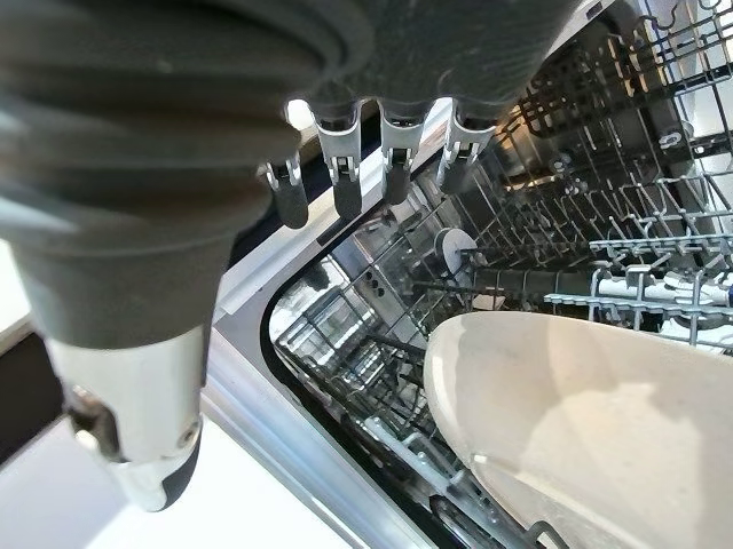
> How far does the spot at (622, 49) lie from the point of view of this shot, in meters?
0.384 meters.
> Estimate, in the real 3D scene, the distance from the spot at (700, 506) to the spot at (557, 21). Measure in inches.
4.9 inches.
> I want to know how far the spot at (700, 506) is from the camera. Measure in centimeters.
9.4 centimeters.
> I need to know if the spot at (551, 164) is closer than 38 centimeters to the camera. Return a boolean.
False
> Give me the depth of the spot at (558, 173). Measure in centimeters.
54.3 centimeters.
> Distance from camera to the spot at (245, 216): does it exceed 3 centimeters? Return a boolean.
True
